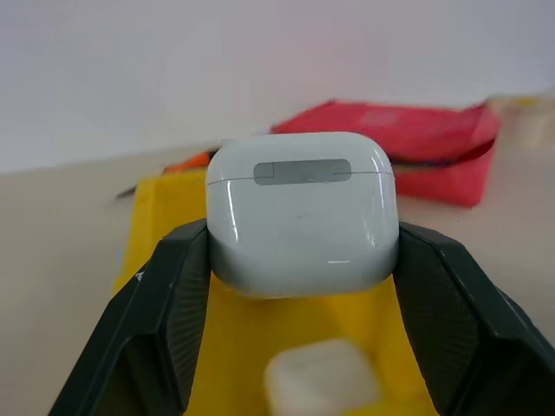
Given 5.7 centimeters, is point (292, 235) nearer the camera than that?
no

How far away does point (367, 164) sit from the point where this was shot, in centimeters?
9.2 centimeters

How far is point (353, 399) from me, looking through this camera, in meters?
0.131 meters

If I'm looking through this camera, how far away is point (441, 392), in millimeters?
68 millimeters

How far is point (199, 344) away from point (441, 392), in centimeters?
5.2 centimeters

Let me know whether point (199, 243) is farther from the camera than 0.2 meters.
no

